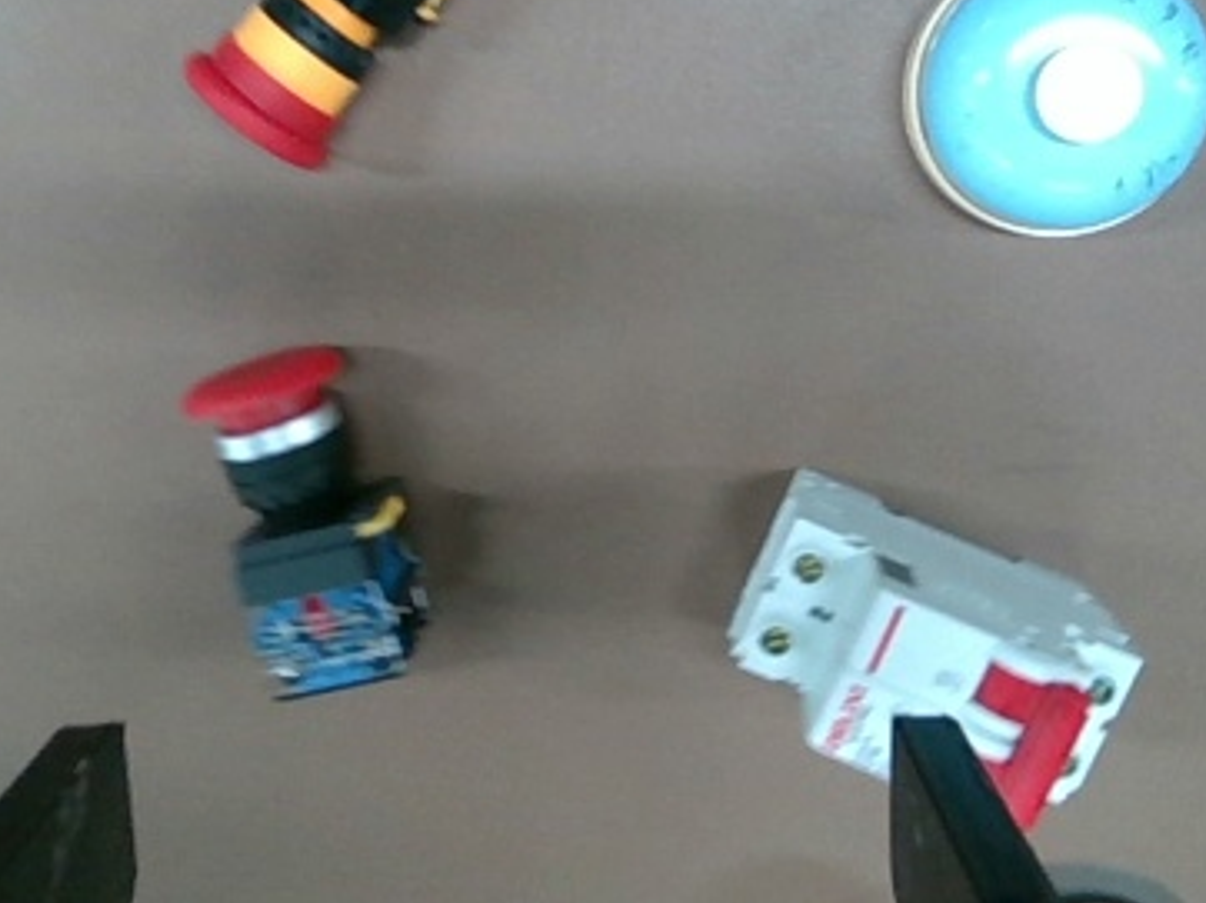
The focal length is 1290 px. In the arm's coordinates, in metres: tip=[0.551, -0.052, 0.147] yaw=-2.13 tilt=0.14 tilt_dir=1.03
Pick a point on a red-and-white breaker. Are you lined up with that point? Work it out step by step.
Red-and-white breaker: pixel (934, 651)
Spot straight below the gripper: (631, 441)
Gap right in the picture ≈ 0.064 m
Gap up in the picture ≈ -0.023 m
Picture right, in the arm's axes = (cos(yaw), sin(yaw)) = (cos(-2.13), sin(-2.13)) = (-0.531, -0.848)
Picture up, in the arm's axes = (-sin(yaw), cos(yaw)) = (0.848, -0.531)
Move = gap right * picture right + gap up * picture up = 0.064 * (-0.531, -0.848) + (-0.023) * (0.848, -0.531) = (-0.053, -0.042) m
New position = tip + move = (0.551, -0.052) + (-0.053, -0.042) = (0.498, -0.094) m
Length of the move = sqrt((-0.053)^2 + (-0.042)^2) = 0.068 m
Lined up (within 0.02 m)? 0.068 >= 0.02, so no
